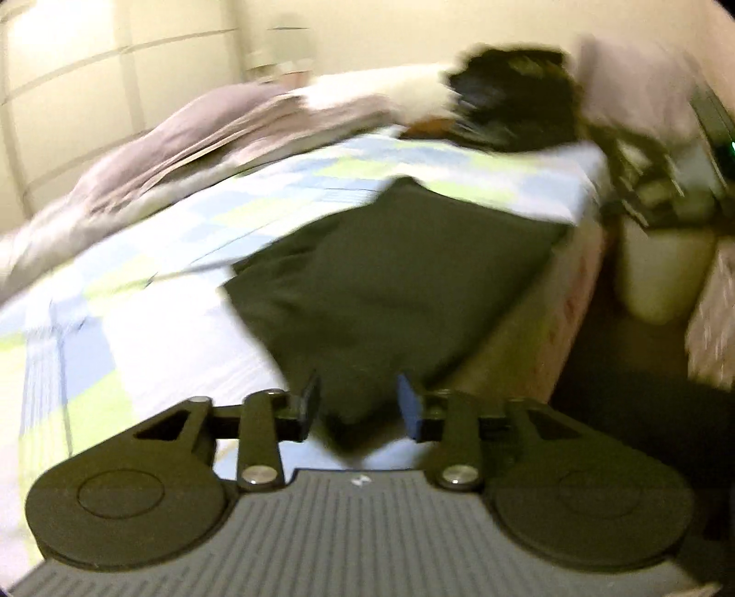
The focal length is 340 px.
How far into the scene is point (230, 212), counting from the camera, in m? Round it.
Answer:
0.64 m
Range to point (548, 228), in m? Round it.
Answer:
0.34 m
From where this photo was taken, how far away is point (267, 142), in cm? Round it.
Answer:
94 cm
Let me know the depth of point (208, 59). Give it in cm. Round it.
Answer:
197 cm
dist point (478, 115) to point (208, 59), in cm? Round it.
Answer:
237 cm
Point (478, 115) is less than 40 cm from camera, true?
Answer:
no
